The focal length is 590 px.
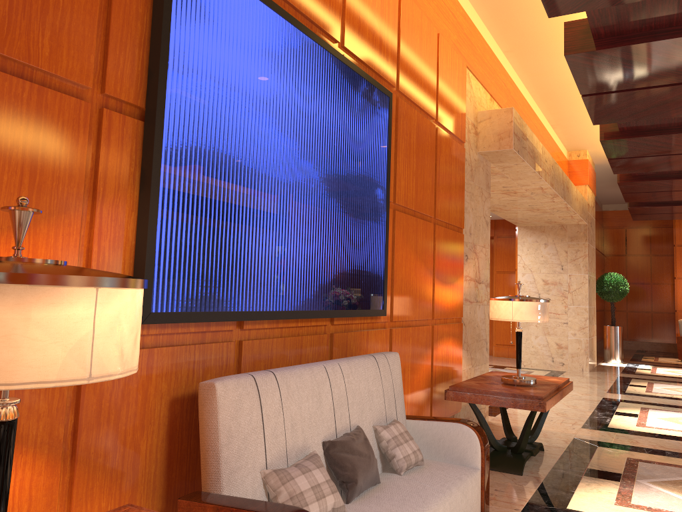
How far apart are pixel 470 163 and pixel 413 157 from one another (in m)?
1.61

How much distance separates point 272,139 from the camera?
2691 mm

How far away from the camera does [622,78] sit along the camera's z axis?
5320mm

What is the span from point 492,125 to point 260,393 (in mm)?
4457

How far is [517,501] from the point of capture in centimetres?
373

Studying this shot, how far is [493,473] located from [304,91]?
3097mm

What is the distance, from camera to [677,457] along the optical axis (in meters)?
4.94

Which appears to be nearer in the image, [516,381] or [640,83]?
[516,381]

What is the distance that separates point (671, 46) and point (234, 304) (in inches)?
163

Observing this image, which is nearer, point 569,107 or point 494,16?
point 494,16

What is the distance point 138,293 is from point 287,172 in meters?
1.77

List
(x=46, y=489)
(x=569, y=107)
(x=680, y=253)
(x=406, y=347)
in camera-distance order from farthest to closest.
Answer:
1. (x=680, y=253)
2. (x=569, y=107)
3. (x=406, y=347)
4. (x=46, y=489)

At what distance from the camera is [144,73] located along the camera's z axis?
2108 mm

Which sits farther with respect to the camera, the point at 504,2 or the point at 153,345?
the point at 504,2

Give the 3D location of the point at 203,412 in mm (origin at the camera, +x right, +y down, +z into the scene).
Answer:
(-482, 631, 2070)

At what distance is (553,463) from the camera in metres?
4.62

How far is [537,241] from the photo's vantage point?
11.6 m

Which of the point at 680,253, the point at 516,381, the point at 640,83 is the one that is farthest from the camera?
the point at 680,253

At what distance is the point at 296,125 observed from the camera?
287cm

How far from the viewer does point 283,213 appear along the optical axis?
2760 mm

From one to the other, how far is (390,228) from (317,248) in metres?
1.04

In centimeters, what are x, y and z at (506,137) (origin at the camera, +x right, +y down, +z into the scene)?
(164, -94, 585)

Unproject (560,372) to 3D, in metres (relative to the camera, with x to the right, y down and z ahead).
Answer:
(3.97, 2.53, 10.67)
